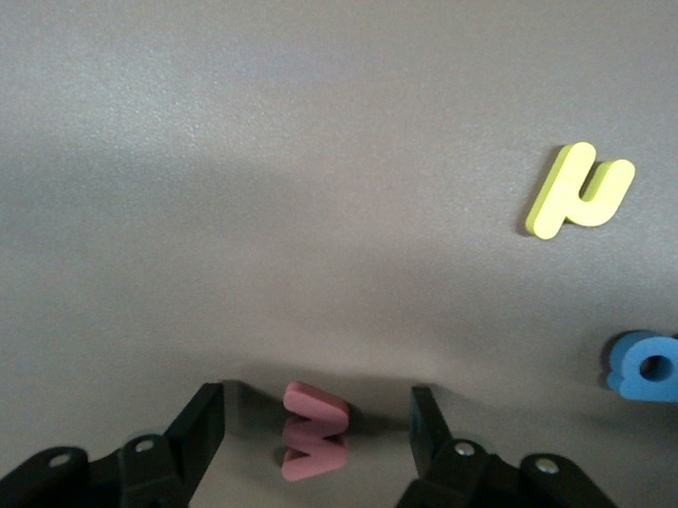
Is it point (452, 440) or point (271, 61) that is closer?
point (452, 440)

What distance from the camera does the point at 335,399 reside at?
0.499 feet

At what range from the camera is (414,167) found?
5.57 inches

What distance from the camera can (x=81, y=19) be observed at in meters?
0.137

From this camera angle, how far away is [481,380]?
15.2 centimetres

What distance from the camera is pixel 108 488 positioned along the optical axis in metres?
0.101

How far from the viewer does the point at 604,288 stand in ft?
0.479

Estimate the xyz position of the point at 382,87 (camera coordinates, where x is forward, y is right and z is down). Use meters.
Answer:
(0.138, 0.014, -0.058)

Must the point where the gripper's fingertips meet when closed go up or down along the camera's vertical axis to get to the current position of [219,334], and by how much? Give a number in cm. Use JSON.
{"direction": "up", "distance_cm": 3.4}

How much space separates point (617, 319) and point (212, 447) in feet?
0.498

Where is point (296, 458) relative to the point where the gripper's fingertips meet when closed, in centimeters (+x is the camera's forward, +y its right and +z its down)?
(-1.2, -0.7, 1.3)

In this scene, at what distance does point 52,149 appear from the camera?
143 millimetres

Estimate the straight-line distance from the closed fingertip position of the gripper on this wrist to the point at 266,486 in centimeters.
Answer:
3.3

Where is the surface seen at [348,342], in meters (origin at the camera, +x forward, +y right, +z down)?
(0.151, 0.002, 0.031)

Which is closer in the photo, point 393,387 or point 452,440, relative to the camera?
point 452,440

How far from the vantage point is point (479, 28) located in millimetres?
135

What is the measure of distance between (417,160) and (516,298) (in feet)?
0.200

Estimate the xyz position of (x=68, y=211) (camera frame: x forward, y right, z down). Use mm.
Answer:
(146, -98, -17)

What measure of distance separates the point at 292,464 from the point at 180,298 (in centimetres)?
7.4

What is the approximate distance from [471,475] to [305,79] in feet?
0.419

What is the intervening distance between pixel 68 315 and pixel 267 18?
12.8 cm

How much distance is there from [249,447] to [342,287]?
0.238 feet

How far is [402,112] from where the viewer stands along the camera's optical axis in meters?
0.139

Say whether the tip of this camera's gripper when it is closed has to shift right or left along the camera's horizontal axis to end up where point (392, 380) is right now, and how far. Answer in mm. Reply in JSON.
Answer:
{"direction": "right", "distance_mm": 29}
